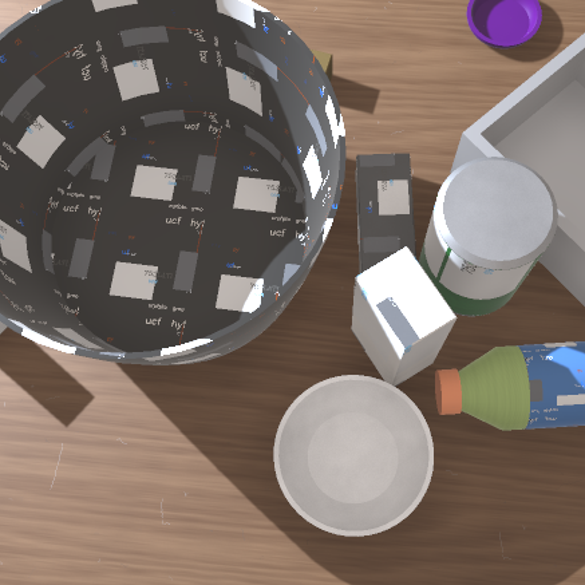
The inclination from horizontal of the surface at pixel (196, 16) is 80 degrees.
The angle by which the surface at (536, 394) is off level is 20 degrees.
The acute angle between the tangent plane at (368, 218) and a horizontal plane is 0 degrees.
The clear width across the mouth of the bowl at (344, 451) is 0.098 m.
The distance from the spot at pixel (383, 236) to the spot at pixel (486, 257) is 0.103 m.
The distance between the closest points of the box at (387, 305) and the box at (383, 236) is 0.008 m.
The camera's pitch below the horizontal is 72 degrees.
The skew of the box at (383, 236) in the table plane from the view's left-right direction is 89 degrees.
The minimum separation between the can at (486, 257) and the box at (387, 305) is 0.025 m.
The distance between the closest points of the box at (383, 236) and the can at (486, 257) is 0.005 m.
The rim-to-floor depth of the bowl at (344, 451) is 0.024 m.
